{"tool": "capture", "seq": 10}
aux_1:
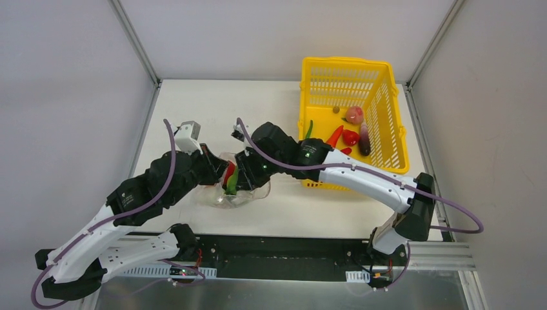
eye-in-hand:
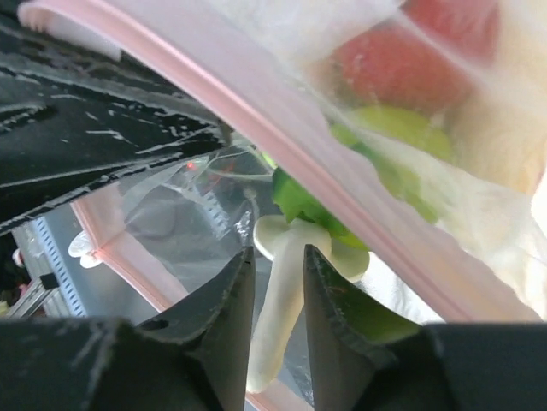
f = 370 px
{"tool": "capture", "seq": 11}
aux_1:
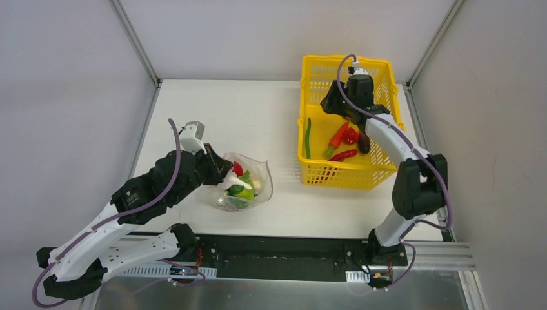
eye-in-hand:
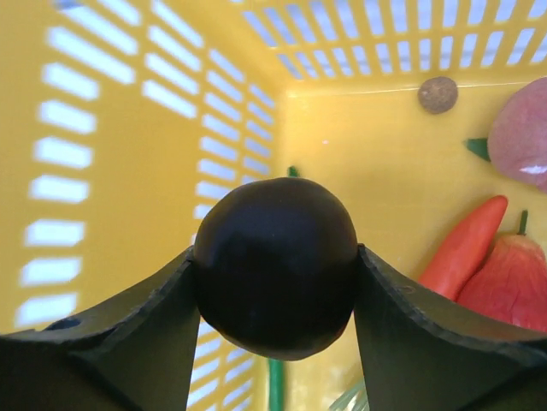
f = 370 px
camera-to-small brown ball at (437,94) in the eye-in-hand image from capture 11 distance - 260 mm
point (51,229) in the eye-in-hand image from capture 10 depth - 684 mm
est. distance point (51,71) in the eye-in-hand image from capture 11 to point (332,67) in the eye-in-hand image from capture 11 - 195 mm
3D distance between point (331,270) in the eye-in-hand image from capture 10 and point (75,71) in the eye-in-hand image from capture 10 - 81 mm
